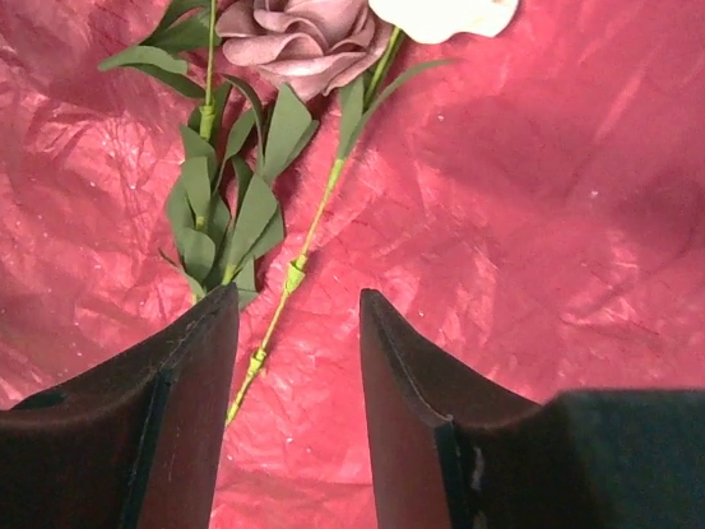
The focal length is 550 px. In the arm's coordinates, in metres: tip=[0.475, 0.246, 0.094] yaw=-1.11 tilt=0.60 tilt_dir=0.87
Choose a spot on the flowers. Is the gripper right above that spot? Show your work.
Flowers: at (301, 31)
Spot straight below the gripper: (353, 216)
Gap right in the picture ≈ -0.011 m
Gap up in the picture ≈ 0.068 m
Picture right, in the arm's axes = (cos(yaw), sin(yaw)) = (cos(-1.11), sin(-1.11)) = (0.445, -0.896)
Picture up, in the arm's axes = (-sin(yaw), cos(yaw)) = (0.896, 0.445)
Move = gap right × picture right + gap up × picture up = -0.011 × (0.445, -0.896) + 0.068 × (0.896, 0.445) = (0.056, 0.040) m
New position = tip + move = (0.475, 0.246) + (0.056, 0.040) = (0.531, 0.286) m
Distance to move = √(0.056² + 0.040²) = 0.069 m
Lined up (within 0.02 m)? 0.069 ≥ 0.02, so no
